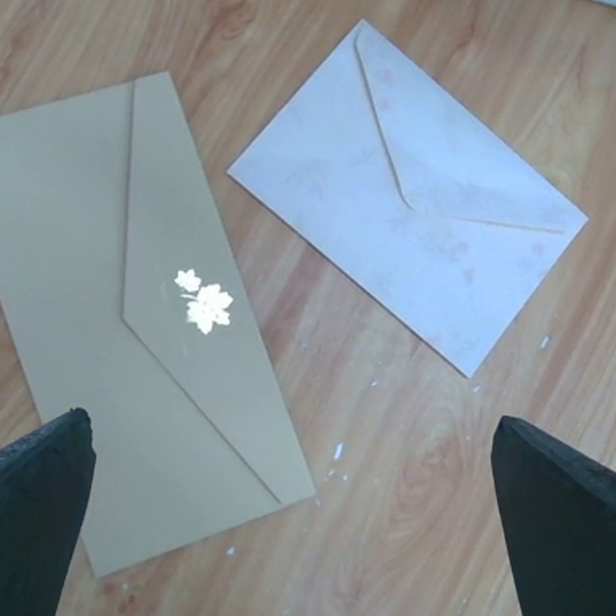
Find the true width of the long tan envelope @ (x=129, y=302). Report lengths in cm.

around 10.9 cm

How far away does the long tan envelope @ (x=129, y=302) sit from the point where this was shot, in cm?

around 32.9 cm

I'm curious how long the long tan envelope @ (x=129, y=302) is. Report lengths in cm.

around 21.9 cm

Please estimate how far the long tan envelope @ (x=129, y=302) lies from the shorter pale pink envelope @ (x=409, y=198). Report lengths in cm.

around 15.2 cm

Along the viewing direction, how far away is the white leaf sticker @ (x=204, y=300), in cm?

around 33.7 cm

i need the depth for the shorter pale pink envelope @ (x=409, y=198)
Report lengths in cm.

around 35.9 cm

